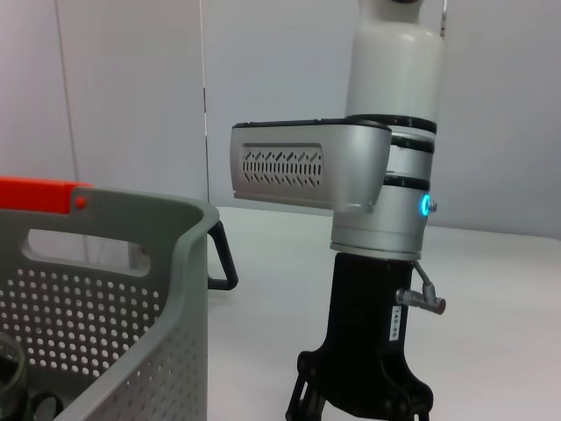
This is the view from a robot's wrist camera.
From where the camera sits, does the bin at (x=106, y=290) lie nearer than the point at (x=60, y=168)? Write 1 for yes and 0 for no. 1
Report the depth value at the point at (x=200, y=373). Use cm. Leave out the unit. 34.7
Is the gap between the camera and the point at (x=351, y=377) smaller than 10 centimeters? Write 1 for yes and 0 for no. 0
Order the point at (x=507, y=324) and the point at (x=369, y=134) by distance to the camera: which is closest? point at (x=369, y=134)
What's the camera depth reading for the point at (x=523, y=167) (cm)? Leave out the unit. 83.5
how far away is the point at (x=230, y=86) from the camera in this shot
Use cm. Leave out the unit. 91.5
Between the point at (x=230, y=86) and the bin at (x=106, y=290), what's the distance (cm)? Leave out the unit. 57.8
